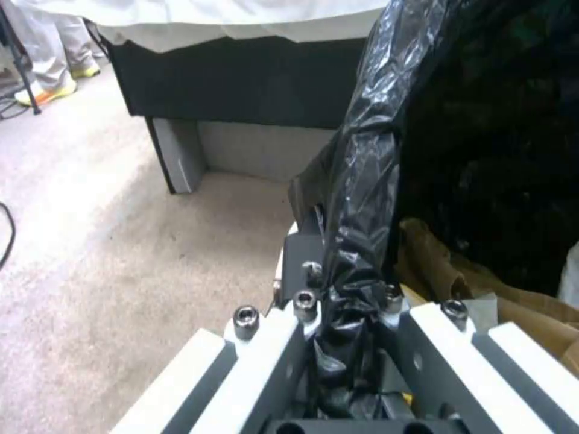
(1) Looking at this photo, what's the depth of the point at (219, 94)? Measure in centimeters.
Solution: 57.8
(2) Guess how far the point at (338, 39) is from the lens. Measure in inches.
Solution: 17.3
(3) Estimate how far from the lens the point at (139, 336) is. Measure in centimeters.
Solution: 52.8
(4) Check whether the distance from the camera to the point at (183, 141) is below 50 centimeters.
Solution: Nope.
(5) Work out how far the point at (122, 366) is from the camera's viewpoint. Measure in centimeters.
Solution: 49.1
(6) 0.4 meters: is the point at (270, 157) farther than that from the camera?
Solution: Yep.
